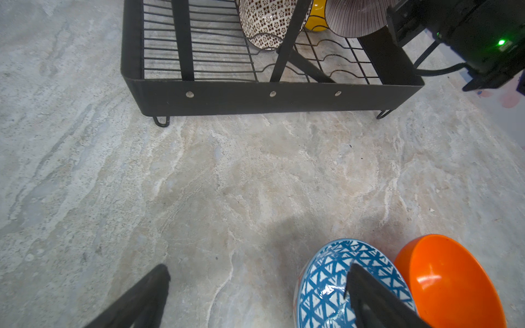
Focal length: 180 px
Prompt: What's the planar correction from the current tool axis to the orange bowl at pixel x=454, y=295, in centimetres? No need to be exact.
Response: To line the gripper up with the orange bowl at pixel x=454, y=295 in its own frame, it should move 23 centimetres to the right and 13 centimetres down.

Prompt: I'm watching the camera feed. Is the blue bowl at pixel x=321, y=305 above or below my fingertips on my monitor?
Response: The blue bowl at pixel x=321, y=305 appears below the fingertips in the photo.

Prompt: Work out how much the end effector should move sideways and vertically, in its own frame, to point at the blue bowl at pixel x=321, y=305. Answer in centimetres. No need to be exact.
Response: To line the gripper up with the blue bowl at pixel x=321, y=305 in its own frame, it should move 7 centimetres to the right and 12 centimetres down.

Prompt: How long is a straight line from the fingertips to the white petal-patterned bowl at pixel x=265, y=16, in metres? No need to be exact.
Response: About 0.38 metres from the white petal-patterned bowl at pixel x=265, y=16.

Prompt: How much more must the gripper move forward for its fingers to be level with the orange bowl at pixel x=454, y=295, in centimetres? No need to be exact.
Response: Roughly 6 centimetres.

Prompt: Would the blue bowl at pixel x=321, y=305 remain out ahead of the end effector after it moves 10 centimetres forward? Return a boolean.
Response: false

